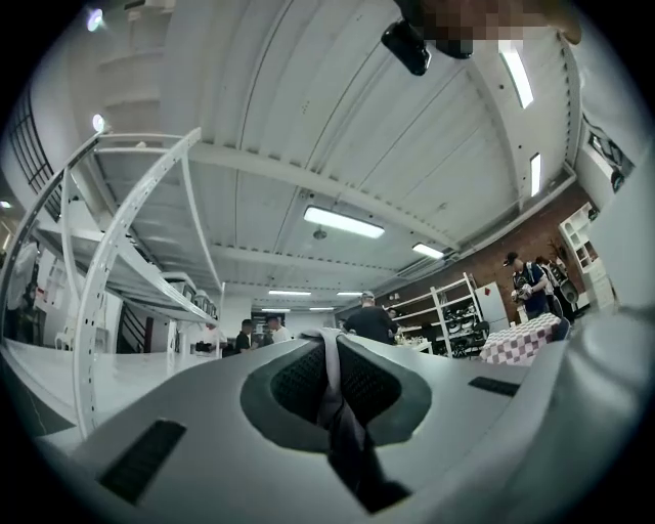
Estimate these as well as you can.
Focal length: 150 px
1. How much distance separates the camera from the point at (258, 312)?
About 4867 mm.
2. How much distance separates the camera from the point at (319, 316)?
About 5185 mm.
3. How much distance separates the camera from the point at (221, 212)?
About 1916 mm.
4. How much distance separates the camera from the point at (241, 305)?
About 4523 mm.
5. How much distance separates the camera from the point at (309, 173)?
About 1571 mm.
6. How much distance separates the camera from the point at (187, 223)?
About 703 mm.
